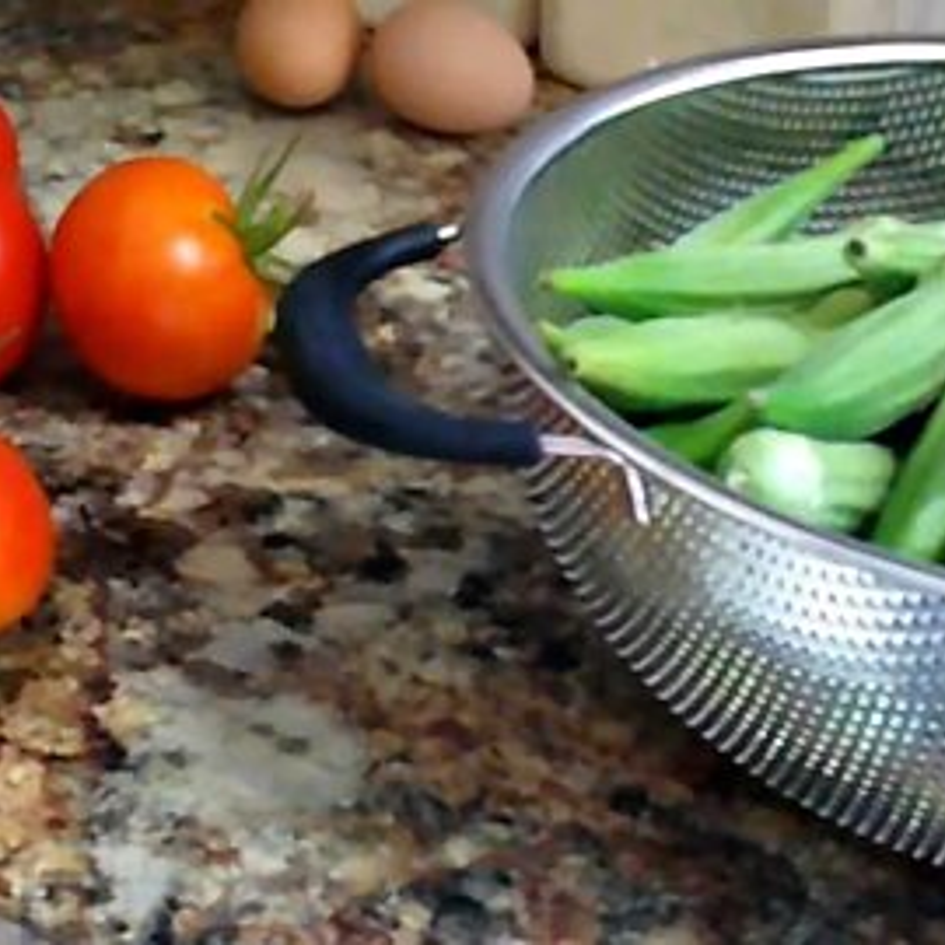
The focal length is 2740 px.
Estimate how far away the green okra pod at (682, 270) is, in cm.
74.6
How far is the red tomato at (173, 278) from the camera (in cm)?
85.8
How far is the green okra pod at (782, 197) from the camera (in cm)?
79.6
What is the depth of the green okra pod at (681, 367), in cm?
71.9
